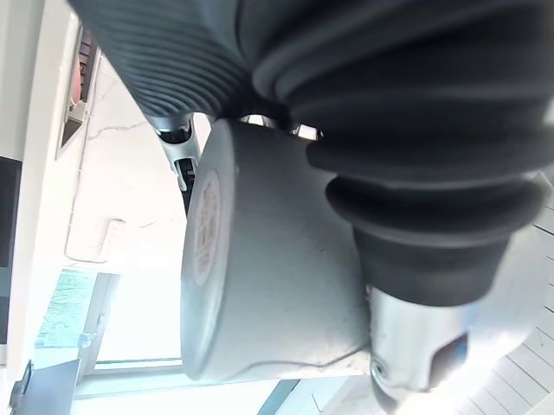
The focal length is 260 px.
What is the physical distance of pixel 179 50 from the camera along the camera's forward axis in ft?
0.216

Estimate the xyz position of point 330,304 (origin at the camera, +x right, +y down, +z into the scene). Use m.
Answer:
(0.014, 0.027, 0.079)

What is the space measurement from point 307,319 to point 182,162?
0.095m

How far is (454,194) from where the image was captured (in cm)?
5.2

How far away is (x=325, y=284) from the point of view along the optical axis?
7.8 cm

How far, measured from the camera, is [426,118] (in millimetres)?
47

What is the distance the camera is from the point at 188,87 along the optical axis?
0.079m

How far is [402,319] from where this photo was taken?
0.068 metres

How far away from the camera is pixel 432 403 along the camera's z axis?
0.256ft

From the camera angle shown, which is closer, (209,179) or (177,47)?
(177,47)

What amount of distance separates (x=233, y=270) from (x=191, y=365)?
0.034 meters

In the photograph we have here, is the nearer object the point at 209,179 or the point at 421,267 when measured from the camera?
the point at 421,267

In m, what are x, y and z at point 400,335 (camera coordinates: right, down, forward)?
(0.031, 0.033, 0.070)

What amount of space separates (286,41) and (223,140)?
0.038 m

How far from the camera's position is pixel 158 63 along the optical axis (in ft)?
0.233

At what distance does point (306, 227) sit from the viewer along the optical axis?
2.99 inches

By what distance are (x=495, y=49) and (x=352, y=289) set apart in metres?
0.064

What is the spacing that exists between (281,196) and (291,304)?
0.031m

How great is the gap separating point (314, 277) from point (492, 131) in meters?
0.053

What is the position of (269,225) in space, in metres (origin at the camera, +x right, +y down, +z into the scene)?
(-0.004, 0.003, 0.072)
